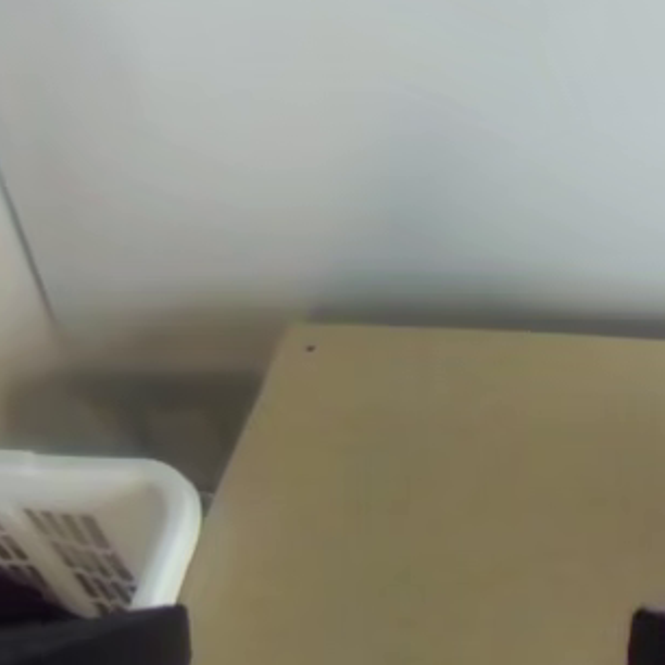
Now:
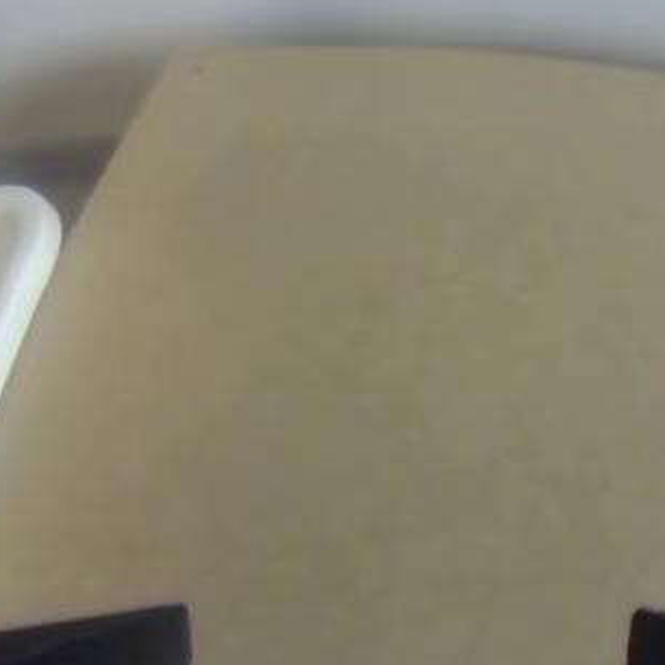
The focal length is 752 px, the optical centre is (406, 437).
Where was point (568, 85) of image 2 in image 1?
[637, 363]
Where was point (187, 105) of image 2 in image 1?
[304, 385]
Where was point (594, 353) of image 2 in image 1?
hidden
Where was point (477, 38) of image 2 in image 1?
[557, 295]
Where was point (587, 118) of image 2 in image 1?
[653, 397]
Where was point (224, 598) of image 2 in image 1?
out of view
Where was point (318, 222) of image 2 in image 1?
[423, 513]
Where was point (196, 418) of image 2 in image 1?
out of view
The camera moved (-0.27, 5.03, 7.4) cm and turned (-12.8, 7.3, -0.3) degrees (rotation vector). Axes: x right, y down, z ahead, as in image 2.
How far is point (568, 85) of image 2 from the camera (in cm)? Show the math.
Match in image 1: (637, 363)
Lens distortion: too large to triangulate
Depth: about 40.0 cm
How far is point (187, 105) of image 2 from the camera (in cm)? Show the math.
Match in image 1: (304, 385)
Lens distortion: too large to triangulate
Depth: about 40.4 cm
